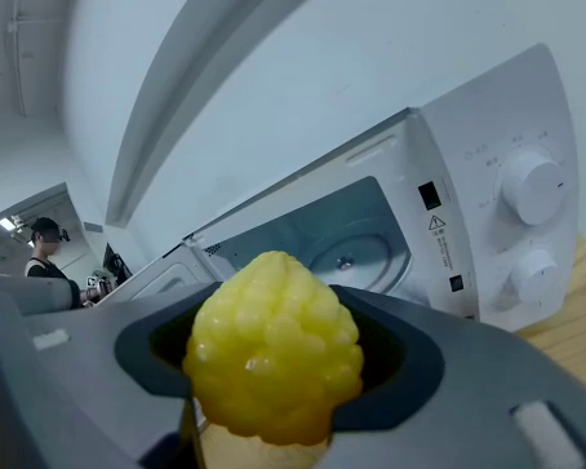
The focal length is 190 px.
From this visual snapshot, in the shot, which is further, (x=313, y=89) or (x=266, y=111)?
(x=266, y=111)

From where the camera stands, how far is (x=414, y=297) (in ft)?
0.749

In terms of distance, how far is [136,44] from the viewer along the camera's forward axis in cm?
33.5

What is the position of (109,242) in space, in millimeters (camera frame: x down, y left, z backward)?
(188, 2081, -1720)

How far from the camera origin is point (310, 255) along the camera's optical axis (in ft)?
1.517

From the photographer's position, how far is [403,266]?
278 mm

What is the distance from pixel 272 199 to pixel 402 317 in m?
0.149

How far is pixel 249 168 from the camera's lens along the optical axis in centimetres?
62.9

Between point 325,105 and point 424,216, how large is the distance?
0.416 meters

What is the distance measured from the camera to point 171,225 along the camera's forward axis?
1.126 meters

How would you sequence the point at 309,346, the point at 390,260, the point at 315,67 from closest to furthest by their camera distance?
the point at 309,346, the point at 390,260, the point at 315,67

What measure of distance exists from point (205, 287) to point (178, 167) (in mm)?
921

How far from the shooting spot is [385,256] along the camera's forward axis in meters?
0.319

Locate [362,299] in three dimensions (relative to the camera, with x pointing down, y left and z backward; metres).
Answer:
(0.034, -0.036, -0.101)

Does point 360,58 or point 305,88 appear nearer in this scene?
point 360,58

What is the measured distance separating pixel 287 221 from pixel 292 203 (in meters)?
0.327

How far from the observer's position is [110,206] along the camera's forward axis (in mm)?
1261

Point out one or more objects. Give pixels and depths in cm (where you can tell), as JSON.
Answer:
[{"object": "person", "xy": [48, 251]}, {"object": "corn", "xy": [272, 346], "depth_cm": 8.2}]
